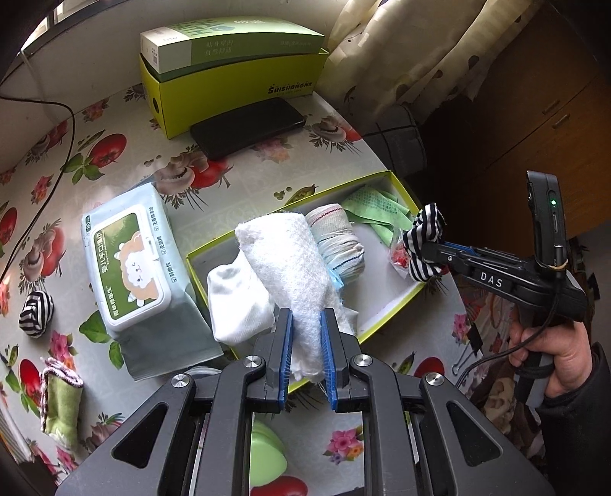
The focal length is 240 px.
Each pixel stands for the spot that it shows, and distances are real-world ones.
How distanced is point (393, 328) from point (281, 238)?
0.212 m

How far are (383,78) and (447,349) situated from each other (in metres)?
0.504

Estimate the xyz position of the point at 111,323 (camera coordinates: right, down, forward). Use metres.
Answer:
(-0.146, 0.051, 0.128)

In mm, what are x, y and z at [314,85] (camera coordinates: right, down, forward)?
(19, -310, 345)

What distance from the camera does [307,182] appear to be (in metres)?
0.294

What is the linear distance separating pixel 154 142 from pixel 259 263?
0.277 m

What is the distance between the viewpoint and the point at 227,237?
0.695 feet

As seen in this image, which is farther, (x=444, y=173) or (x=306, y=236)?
(x=444, y=173)

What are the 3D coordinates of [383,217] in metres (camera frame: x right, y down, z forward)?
(0.105, -0.051, 0.294)

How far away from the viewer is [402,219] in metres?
0.300

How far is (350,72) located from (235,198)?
1.055ft

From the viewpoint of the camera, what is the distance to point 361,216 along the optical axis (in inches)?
11.20

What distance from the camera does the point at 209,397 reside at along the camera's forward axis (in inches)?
2.53

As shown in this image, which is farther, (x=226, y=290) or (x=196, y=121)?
(x=196, y=121)

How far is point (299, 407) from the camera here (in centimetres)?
21.1

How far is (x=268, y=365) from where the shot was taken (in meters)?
0.078

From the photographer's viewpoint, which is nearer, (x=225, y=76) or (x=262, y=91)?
(x=225, y=76)

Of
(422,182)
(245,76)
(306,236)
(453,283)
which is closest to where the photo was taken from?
(306,236)

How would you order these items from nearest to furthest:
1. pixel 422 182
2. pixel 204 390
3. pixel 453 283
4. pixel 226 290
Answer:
pixel 204 390
pixel 226 290
pixel 453 283
pixel 422 182

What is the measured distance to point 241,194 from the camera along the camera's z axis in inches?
10.38

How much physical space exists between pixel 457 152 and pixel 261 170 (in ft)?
2.772

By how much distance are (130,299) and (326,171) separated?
0.917 ft

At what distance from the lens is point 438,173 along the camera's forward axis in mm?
829
